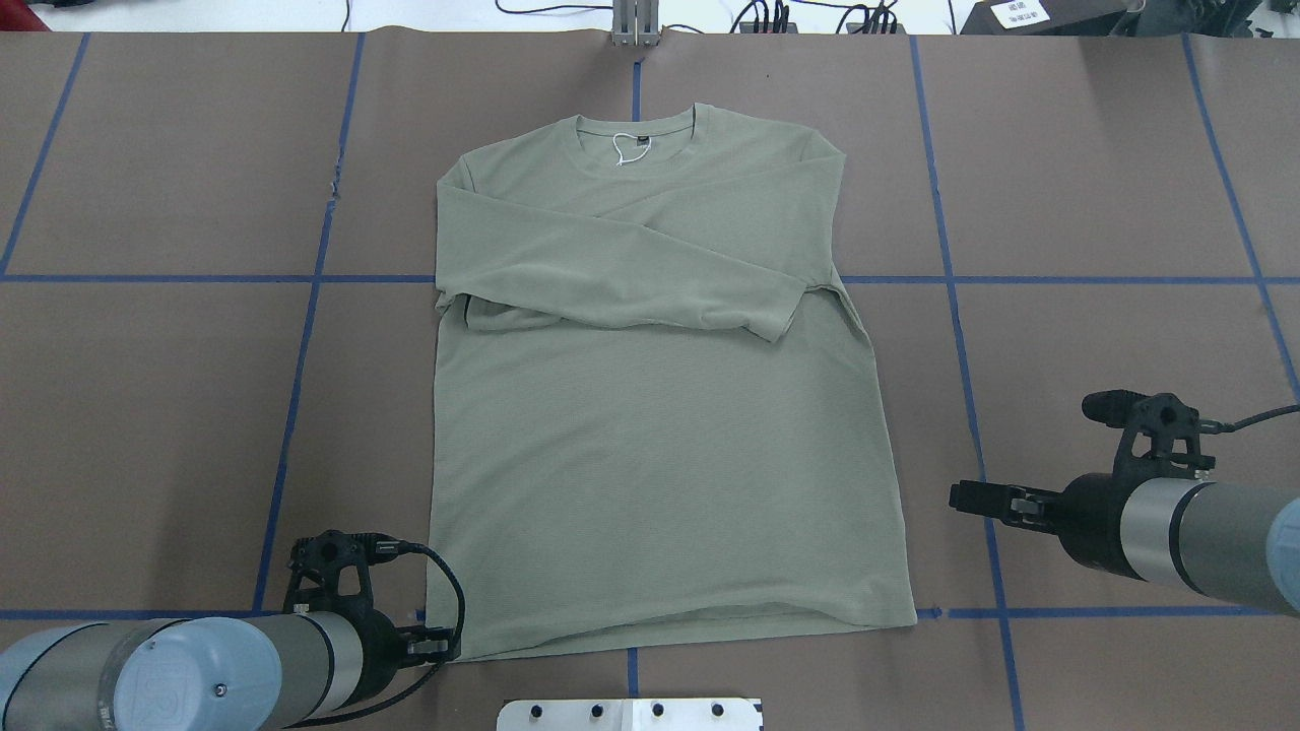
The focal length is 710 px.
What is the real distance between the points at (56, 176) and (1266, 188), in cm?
161.5
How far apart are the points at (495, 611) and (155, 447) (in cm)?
44.2
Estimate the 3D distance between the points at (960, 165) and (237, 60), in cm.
103.2
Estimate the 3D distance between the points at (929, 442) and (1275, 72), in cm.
79.9
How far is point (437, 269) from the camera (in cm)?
89.1
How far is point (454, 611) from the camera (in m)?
0.75
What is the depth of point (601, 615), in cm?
73.8
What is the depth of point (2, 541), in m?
0.77
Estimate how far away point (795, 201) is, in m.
0.93
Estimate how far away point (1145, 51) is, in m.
1.03
